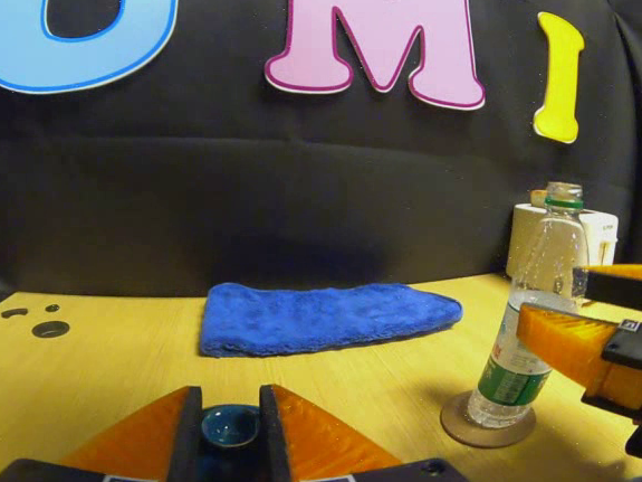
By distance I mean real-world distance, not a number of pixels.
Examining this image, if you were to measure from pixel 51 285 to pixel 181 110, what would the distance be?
1.253ft

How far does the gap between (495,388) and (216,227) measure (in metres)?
0.397

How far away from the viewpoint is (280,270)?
1.710 ft

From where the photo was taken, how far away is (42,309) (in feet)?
1.369

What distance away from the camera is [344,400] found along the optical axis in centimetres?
31.2

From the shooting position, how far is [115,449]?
0.260ft

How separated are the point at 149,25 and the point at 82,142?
19.2cm

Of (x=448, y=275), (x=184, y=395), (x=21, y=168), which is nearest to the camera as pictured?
(x=184, y=395)

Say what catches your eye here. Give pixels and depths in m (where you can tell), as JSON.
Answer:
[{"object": "blue cloth", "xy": [323, 317], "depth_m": 0.462}, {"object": "dark blue teacup lid", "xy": [229, 431], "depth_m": 0.118}, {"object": "round coaster", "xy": [485, 440]}, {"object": "water bottle", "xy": [515, 356]}]

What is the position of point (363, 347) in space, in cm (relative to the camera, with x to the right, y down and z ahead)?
(5.8, 14.6, 41.9)

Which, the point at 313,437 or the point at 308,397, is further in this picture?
the point at 308,397

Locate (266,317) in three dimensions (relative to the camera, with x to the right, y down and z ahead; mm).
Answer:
(-69, 114, 454)

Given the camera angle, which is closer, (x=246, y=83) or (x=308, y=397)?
(x=308, y=397)

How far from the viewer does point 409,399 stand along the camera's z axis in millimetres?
312

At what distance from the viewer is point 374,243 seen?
54.5 centimetres

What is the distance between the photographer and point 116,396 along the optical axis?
0.273 m

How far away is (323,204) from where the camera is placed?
0.490 metres

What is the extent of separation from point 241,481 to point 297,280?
44.3 cm
